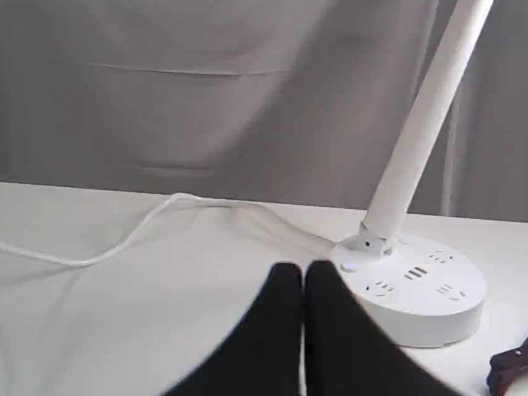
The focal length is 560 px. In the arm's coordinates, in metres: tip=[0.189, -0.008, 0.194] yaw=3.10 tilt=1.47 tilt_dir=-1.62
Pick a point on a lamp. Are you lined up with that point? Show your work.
Lamp: pixel (422, 299)
Going straight down, the gripper lands: below the image
Gap right in the image ≈ 0.127 m
Gap up in the image ≈ 0.283 m
Image right, in the arm's axes = (cos(yaw), sin(yaw)) = (cos(3.10), sin(3.10)) = (-0.999, 0.042)
Image up, in the arm's axes = (-sin(yaw), cos(yaw)) = (-0.042, -0.999)
Move = gap right · image right + gap up · image up = 0.127 · (-0.999, 0.042) + 0.283 · (-0.042, -0.999) = (-0.139, -0.277) m
Target = tip + move = (0.189, -0.008) + (-0.139, -0.277) = (0.050, -0.285) m
Distance to move = √((-0.139)² + (-0.277)²) = 0.310 m
Lined up (within 0.02 m)? 0.310 ≥ 0.02, so no
